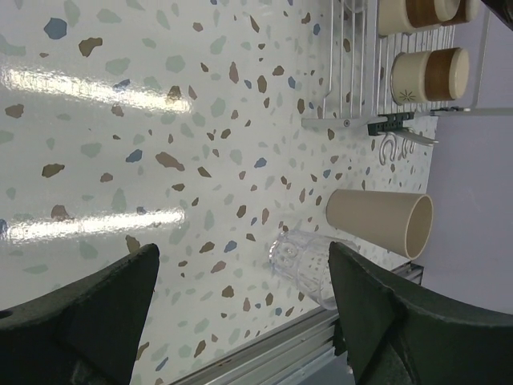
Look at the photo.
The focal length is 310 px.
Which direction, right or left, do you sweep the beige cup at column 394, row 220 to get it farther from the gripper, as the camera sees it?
right
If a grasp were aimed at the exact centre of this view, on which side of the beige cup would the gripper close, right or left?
left
